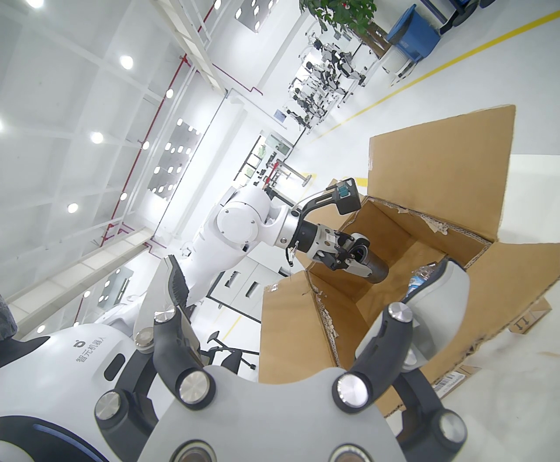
What distance separates point (218, 286) from the camera?
1.13 m.
Please tell me the depth of point (89, 28) as seen from the camera.
2.58 m.
What's the range from the camera to the box @ (436, 148)?
0.25 m.
Range to point (391, 42)?
2.42 m.
Estimate depth: point (470, 77).
1.56 m.
Tell me how far into the scene point (148, 71) sits, measured from the camera.
3.89 m.
the depth at point (188, 109)?
5.19 m.
Taking depth into account, what's the distance between the box @ (436, 148) and point (391, 42)?
3.33 m.
